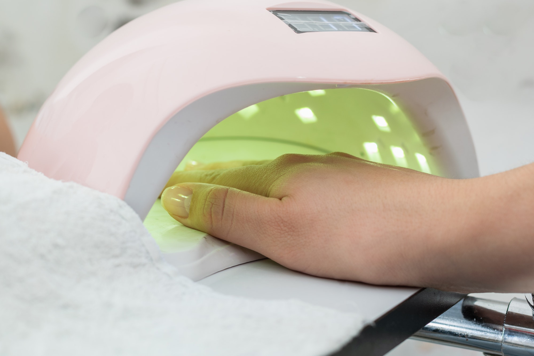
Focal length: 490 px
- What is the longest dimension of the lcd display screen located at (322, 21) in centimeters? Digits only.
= 4.9
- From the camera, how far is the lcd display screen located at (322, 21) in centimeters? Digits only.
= 22.7
